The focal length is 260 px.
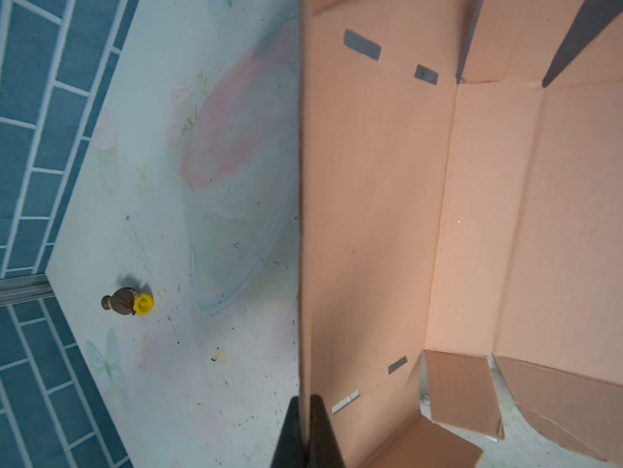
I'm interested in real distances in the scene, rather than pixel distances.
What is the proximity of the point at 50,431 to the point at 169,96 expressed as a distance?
0.504 metres

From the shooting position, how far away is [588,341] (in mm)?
138

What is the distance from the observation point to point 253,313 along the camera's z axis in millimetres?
252

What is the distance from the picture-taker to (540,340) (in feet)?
0.490

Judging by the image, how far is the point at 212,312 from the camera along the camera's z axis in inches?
10.94

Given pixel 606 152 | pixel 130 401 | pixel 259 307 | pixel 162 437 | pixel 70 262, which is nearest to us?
pixel 606 152

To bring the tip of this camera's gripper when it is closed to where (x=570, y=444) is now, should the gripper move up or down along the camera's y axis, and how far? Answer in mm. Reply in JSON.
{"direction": "down", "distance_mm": 41}

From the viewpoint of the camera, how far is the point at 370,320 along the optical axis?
0.430 ft

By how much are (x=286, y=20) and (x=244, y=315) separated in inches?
9.57

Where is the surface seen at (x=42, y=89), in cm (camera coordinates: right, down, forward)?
(-31.3, -15.7, 31.1)

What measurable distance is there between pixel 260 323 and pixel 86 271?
0.342m

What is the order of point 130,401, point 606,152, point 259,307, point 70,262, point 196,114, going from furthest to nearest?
point 70,262, point 130,401, point 196,114, point 259,307, point 606,152

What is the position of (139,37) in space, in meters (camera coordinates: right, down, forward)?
(-0.194, -0.205, 0.308)

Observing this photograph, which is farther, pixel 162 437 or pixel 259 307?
pixel 162 437

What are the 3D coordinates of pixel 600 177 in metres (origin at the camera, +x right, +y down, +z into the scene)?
(0.139, -0.025, 0.133)

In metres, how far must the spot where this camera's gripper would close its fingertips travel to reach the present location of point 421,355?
0.115

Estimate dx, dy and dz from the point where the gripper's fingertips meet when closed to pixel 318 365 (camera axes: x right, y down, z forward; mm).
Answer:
(6, -5, 20)

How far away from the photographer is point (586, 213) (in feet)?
0.445

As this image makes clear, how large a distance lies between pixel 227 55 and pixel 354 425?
292mm

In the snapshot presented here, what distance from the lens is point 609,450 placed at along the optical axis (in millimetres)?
118

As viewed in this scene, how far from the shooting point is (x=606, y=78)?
126 mm

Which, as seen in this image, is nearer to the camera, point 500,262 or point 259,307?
point 500,262

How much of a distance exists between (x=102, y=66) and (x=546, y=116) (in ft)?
1.461

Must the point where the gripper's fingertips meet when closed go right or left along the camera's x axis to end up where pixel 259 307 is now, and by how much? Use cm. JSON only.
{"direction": "left", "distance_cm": 4.7}

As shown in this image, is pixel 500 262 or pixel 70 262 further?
pixel 70 262

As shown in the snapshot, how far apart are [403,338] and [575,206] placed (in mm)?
107

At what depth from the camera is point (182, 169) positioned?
0.289 metres
